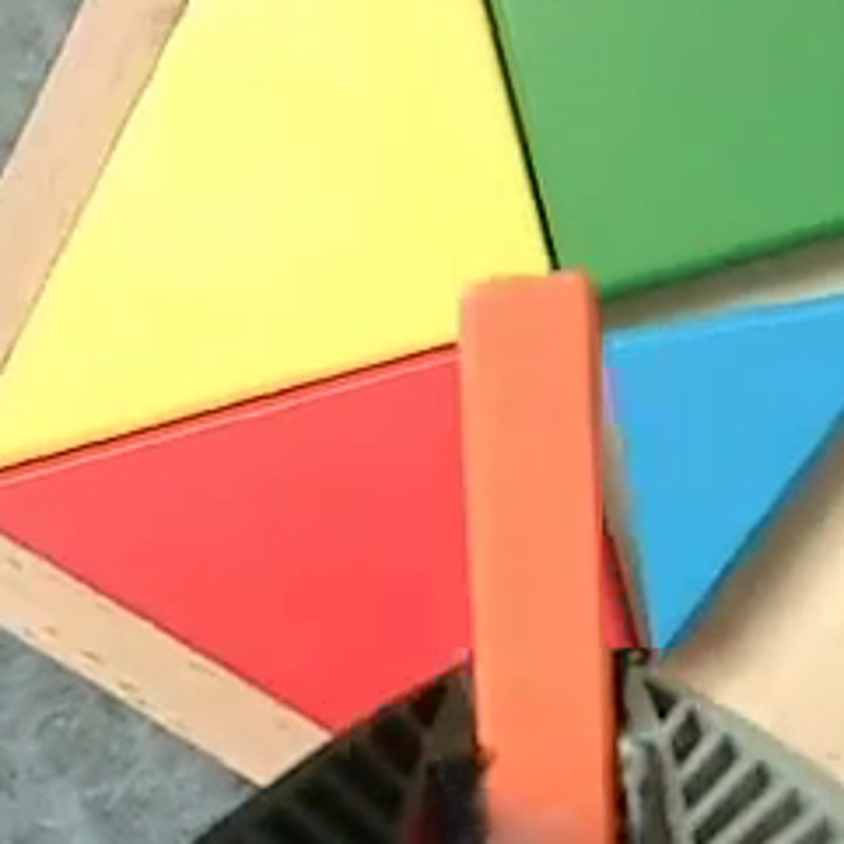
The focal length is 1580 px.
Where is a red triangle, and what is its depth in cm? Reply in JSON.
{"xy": [271, 551], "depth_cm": 16.6}
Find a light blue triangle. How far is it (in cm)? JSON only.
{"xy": [744, 390], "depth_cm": 15.6}
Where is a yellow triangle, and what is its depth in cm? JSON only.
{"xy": [295, 131], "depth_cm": 16.0}
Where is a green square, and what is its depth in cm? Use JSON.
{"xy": [705, 68], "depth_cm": 15.3}
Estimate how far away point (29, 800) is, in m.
0.182
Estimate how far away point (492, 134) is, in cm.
15.7
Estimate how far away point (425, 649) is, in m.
0.165
